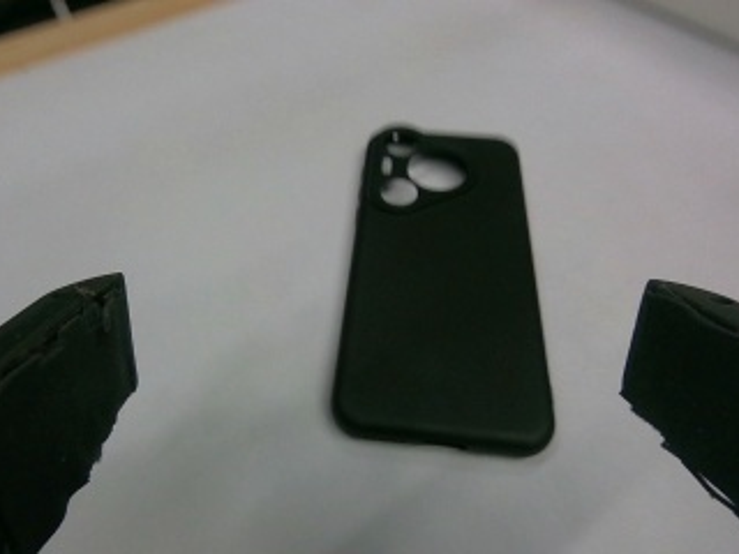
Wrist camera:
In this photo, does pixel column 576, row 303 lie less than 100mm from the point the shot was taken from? nope
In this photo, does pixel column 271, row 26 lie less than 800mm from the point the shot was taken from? yep
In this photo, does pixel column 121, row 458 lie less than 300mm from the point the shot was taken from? yep
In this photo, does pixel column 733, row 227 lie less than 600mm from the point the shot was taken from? yep
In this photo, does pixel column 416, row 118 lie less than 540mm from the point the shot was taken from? yep
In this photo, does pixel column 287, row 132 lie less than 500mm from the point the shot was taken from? yep
